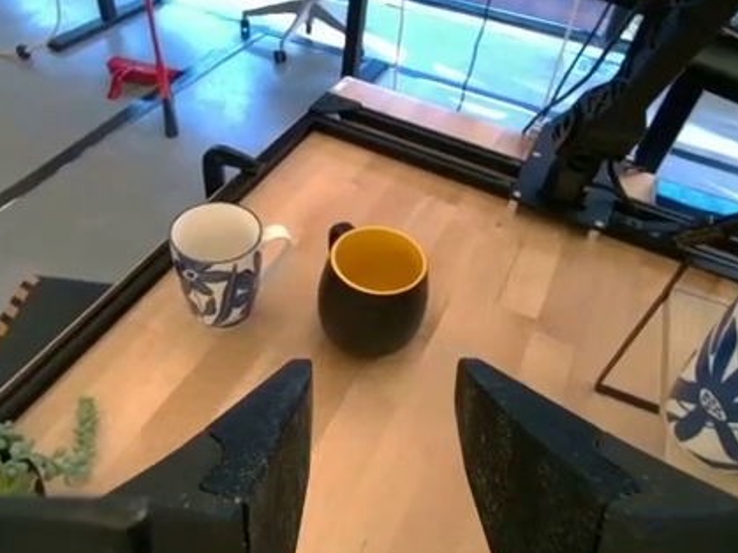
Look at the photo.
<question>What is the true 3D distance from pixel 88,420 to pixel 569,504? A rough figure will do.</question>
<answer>Approx. 51 centimetres</answer>
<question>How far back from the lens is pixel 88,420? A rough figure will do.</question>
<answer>Approx. 49 centimetres</answer>
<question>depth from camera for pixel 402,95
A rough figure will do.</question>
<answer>Approx. 94 centimetres</answer>
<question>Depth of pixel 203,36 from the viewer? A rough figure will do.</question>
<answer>Approx. 295 centimetres</answer>
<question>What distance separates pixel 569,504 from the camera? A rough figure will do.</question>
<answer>Approx. 7 centimetres</answer>
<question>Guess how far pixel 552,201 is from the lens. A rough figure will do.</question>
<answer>Approx. 76 centimetres</answer>
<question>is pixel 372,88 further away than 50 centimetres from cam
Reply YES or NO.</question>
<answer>YES</answer>
